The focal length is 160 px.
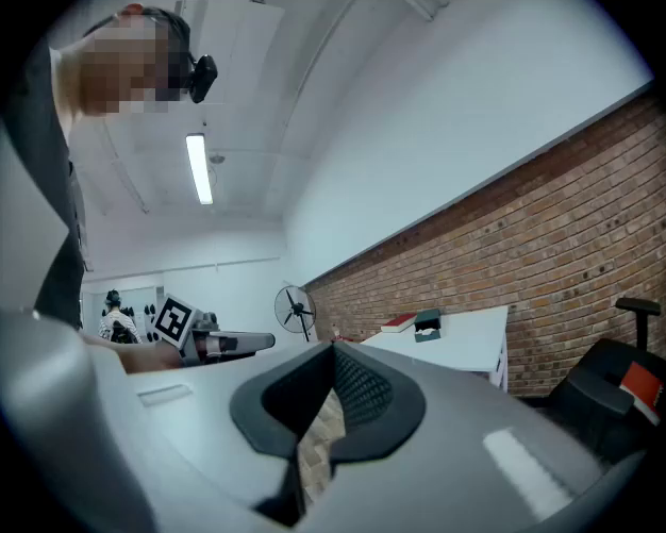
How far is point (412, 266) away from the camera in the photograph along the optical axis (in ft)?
3.851

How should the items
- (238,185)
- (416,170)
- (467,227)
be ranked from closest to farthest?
(467,227)
(416,170)
(238,185)

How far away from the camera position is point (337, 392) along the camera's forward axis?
0.095 m

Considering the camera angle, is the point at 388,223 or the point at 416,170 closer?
the point at 416,170

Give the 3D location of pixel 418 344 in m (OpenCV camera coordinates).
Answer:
(0.433, 0.395, 0.714)

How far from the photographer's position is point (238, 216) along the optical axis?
10.039ft

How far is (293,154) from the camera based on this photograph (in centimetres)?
201.3

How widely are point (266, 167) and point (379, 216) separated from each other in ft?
6.515

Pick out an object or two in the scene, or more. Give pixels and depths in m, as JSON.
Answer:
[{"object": "teal box", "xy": [426, 325], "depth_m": 0.835}]

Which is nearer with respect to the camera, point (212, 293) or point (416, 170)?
point (416, 170)

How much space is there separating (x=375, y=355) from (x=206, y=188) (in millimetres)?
2684

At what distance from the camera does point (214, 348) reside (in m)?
0.202

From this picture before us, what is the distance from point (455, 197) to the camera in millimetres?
721

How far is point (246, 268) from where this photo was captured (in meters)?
2.864

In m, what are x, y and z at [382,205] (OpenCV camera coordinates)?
(0.385, -0.473, 1.176)

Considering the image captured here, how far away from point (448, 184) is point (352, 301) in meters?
1.509

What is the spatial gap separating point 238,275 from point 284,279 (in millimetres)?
884

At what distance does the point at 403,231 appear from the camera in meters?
1.201
